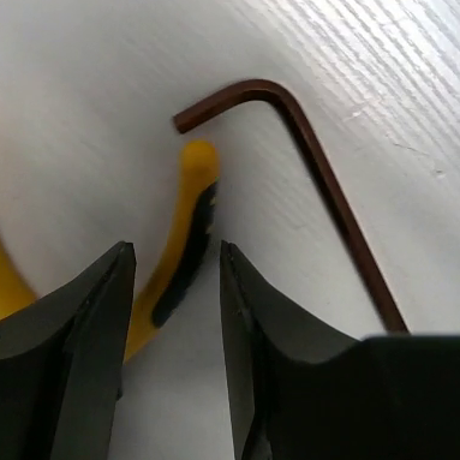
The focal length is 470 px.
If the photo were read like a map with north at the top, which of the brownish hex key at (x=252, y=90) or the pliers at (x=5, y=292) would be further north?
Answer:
the brownish hex key
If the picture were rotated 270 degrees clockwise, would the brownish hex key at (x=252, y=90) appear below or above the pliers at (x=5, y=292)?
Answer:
above
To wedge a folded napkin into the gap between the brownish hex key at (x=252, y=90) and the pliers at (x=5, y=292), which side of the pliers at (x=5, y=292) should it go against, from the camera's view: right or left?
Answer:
right
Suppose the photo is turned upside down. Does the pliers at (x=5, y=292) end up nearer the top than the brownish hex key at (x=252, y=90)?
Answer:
yes
